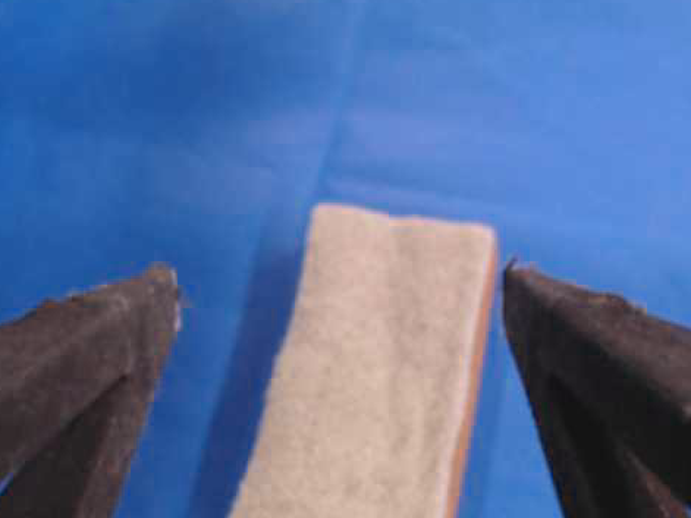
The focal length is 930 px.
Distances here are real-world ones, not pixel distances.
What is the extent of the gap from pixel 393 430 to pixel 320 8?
18.4 cm

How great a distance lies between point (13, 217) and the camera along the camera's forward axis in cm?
33.4

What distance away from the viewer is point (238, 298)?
313 mm

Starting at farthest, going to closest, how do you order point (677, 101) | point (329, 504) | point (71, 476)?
point (677, 101), point (329, 504), point (71, 476)

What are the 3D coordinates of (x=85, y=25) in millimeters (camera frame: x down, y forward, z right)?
(-93, 370, -104)

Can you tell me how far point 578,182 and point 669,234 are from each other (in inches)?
1.35

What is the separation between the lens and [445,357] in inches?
10.28

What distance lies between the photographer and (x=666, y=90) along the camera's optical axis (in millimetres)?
330

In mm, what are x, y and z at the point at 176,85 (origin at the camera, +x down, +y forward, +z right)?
(-66, 355, -64)

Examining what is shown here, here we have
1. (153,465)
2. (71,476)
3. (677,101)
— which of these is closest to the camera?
(71,476)

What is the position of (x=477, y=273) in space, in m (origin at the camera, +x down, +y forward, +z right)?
(0.004, 0.270, 0.038)

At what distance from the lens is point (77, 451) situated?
135mm

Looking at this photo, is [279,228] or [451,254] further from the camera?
[279,228]

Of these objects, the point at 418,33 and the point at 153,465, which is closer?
the point at 153,465

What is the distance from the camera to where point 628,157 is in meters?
0.321

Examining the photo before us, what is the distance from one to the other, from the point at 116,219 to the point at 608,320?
23.6cm

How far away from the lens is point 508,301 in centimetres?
16.0

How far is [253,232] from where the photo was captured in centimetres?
32.5

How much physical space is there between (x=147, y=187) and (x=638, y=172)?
0.172m

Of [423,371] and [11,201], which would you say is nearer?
[423,371]

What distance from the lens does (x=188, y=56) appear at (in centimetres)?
36.1

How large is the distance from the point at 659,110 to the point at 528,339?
207mm

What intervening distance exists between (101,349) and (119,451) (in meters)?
0.020
